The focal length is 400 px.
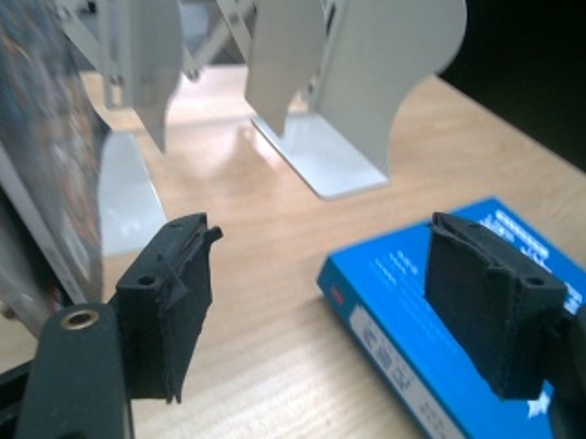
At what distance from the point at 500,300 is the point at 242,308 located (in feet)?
0.643

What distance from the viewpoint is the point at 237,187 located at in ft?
1.093

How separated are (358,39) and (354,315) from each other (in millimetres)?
275

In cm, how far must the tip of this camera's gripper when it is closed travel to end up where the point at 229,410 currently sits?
13.8

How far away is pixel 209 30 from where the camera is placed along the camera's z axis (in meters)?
0.351

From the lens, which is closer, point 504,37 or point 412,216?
point 412,216

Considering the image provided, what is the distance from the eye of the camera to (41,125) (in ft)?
0.577

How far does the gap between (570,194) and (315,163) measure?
31.5 cm

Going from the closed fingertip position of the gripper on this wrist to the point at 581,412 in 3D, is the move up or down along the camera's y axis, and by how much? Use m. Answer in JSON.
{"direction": "down", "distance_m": 0.023}

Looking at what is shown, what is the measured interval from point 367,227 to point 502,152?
27.8cm

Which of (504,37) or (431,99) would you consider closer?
(431,99)

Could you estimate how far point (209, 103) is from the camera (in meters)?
0.419

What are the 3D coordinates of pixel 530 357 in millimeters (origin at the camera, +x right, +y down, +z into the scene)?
(42, 25, 72)

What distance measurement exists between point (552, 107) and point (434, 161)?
0.826 meters

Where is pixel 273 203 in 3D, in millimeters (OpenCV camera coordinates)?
(-16, -13, 330)

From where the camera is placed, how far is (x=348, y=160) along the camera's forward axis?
400 millimetres

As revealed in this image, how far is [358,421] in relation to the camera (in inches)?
8.64

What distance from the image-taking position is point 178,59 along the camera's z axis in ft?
0.775

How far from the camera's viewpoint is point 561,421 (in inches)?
2.51

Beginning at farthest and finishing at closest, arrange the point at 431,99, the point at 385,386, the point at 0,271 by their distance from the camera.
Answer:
the point at 431,99 > the point at 385,386 > the point at 0,271

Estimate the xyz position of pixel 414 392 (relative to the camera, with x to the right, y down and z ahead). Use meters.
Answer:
(0.062, 0.088, 0.205)

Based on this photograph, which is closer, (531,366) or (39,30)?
(531,366)

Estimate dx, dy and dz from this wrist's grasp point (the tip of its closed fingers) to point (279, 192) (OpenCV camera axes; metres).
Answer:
(-0.018, -0.029, 0.229)

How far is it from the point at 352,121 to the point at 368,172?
61 millimetres

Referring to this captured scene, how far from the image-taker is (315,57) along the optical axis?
29.6cm

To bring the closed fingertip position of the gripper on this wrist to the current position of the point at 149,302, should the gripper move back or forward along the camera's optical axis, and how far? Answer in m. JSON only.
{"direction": "back", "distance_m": 0.045}

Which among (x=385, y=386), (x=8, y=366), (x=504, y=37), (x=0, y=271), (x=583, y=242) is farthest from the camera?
(x=504, y=37)
